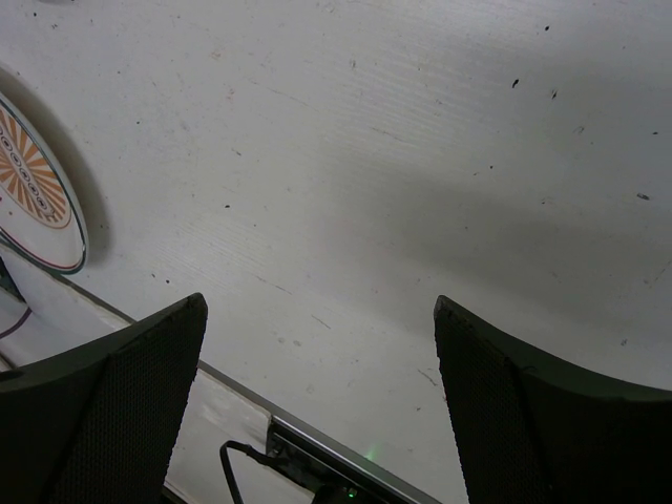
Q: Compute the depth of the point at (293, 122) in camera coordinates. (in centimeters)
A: 20.9
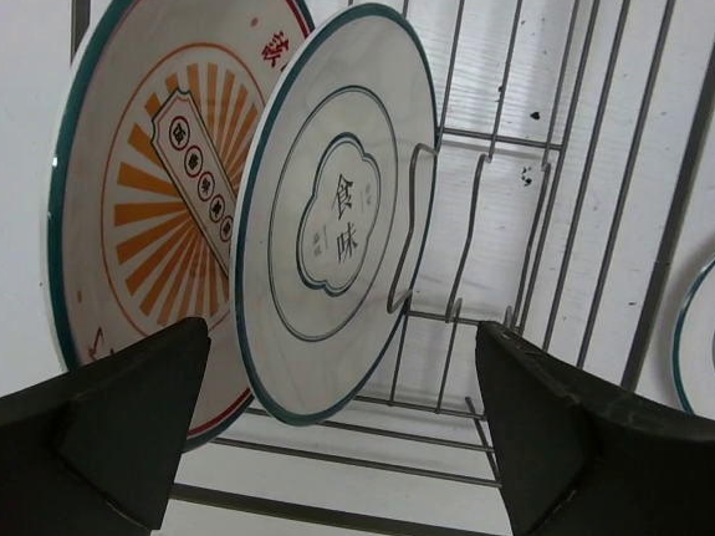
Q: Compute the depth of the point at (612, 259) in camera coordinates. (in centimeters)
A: 31.0
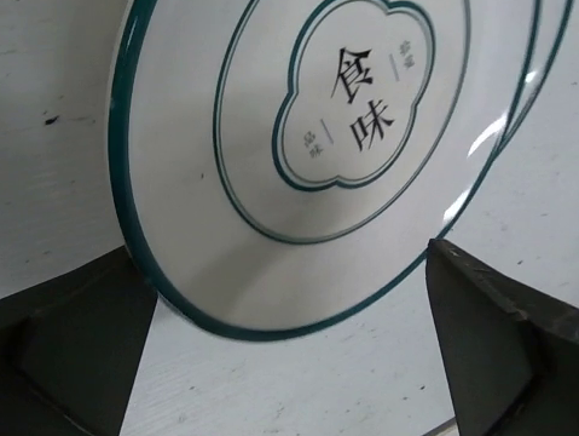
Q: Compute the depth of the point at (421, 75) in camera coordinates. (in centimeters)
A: 17.9
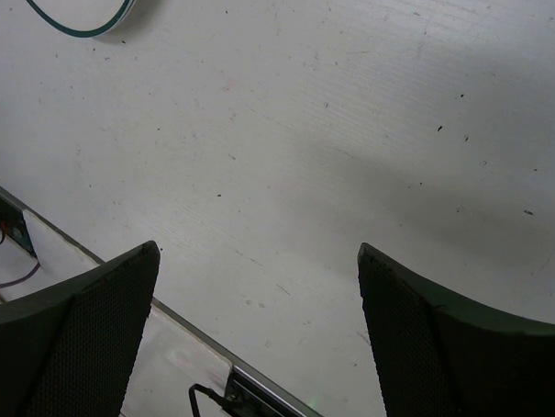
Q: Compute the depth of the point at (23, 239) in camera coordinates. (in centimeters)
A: 60.2
